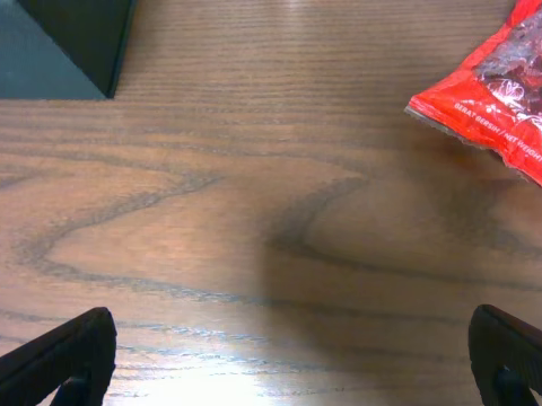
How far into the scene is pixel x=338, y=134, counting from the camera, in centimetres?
20.5 centimetres
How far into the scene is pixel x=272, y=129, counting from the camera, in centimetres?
21.1 centimetres
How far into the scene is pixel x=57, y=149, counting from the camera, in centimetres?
22.2 centimetres
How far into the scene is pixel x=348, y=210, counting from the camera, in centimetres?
19.2 centimetres
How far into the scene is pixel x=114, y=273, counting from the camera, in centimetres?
19.5 centimetres
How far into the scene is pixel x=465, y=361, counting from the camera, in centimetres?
16.5 centimetres
